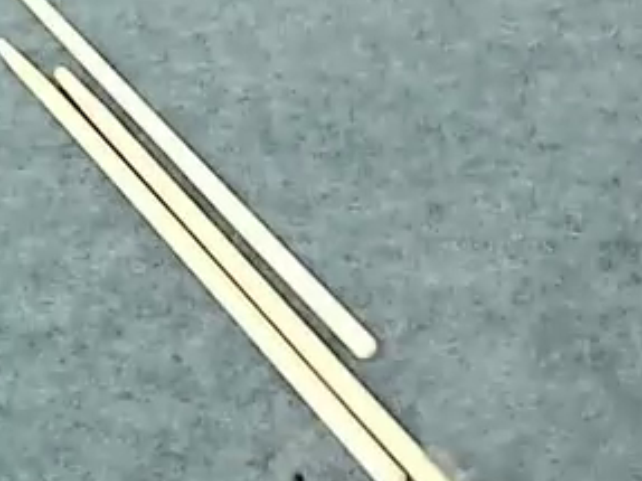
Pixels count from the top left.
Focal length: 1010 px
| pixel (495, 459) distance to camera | 19.5 centimeters |
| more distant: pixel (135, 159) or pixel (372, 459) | Pixel (135, 159) |
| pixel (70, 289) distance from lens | 23.5 centimeters |
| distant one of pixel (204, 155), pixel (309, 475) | Pixel (204, 155) |
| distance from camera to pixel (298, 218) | 24.1 centimeters |
